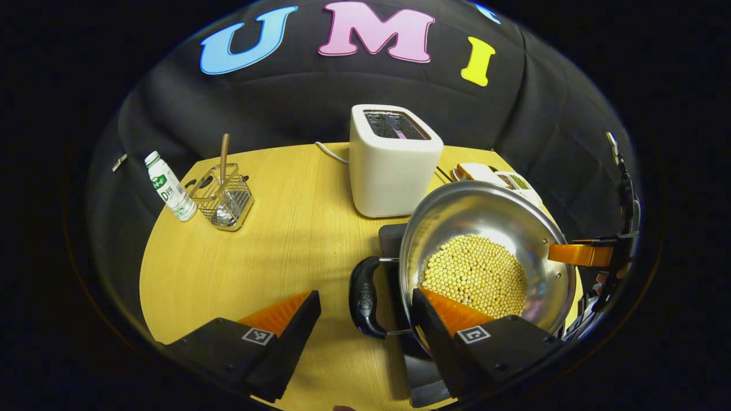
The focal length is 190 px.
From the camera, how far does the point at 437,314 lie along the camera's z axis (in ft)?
0.300

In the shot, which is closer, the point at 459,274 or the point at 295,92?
the point at 459,274

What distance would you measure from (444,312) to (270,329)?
10.8cm

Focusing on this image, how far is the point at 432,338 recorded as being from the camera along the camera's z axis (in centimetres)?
7.9

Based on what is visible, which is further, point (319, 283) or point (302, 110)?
point (302, 110)

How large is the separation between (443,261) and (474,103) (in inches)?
28.91

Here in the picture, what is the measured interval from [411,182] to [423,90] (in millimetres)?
493

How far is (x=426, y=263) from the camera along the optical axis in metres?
0.206

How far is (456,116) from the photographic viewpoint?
1.938 ft

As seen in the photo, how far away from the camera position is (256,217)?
0.314 m

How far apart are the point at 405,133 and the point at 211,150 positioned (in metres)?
0.683

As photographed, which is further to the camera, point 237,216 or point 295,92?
point 295,92

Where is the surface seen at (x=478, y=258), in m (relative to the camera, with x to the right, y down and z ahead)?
(0.156, 0.081, 0.209)

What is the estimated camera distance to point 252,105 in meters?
0.433

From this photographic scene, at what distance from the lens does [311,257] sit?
0.268 metres

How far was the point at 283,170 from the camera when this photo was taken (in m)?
0.425

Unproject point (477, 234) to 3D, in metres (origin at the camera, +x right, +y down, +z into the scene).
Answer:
(0.167, 0.047, 0.235)

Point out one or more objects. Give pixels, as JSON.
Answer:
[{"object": "black handle", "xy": [365, 297]}]
